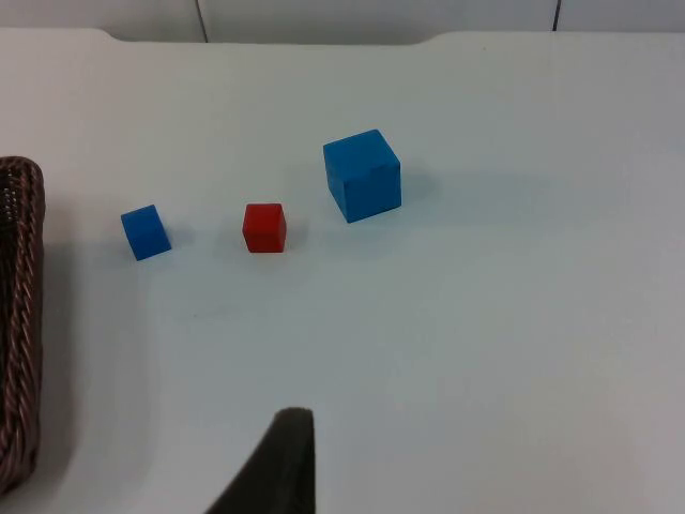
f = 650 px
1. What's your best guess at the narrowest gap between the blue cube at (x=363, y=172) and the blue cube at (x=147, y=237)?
14 cm.
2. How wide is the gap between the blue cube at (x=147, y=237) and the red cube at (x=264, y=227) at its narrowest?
6 cm.
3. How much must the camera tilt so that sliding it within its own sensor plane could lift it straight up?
48 deg.
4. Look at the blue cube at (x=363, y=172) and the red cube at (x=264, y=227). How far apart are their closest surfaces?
4 cm.
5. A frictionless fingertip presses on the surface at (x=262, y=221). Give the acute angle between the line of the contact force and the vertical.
6 deg.
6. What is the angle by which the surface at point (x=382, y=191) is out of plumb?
0 deg.
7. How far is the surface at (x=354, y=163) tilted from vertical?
90 deg.
